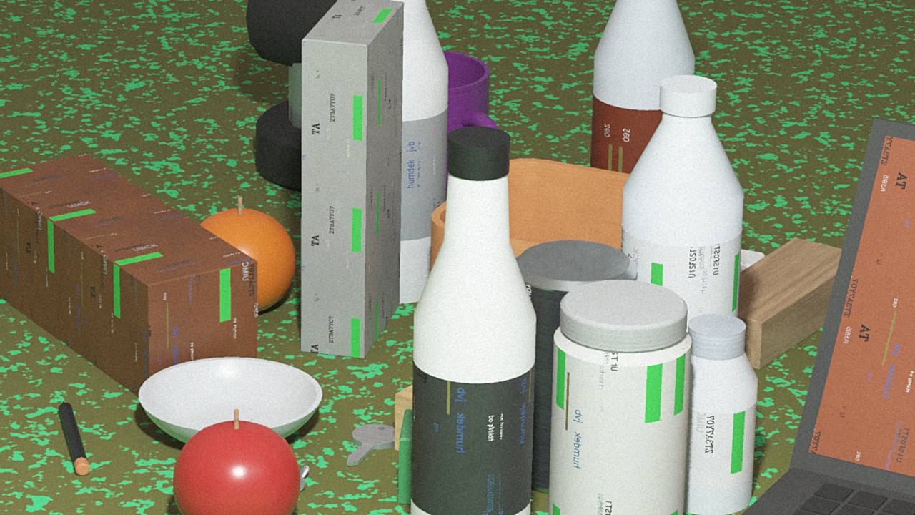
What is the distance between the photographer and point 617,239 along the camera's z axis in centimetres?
210.8

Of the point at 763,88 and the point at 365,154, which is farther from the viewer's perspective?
the point at 763,88

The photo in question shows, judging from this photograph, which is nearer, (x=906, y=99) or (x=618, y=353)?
(x=618, y=353)

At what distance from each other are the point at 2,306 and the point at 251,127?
0.344 metres

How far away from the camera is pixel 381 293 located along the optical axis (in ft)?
6.747

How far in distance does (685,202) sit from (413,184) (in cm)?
25.5

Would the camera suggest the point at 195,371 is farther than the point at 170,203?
No

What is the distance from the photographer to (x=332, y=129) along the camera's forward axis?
1984 millimetres

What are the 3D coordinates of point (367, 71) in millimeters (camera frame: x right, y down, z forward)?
(-50, -103, 1968)

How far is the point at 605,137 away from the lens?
2.110 meters

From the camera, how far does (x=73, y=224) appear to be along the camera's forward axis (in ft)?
6.628

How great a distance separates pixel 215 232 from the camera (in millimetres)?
2063

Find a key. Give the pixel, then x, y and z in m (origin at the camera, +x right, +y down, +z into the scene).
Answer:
(370, 440), at (-0.047, 0.099, 1.921)

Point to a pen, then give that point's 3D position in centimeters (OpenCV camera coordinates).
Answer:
(73,439), at (-20.6, 9.8, 190.6)

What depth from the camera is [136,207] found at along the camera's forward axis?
204.8cm

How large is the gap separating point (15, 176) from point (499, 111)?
17.68 inches

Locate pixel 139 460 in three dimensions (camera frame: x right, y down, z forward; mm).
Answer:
(-170, 109, 1900)

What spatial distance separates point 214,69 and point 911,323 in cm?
77.5

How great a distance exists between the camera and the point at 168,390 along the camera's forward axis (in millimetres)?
1949
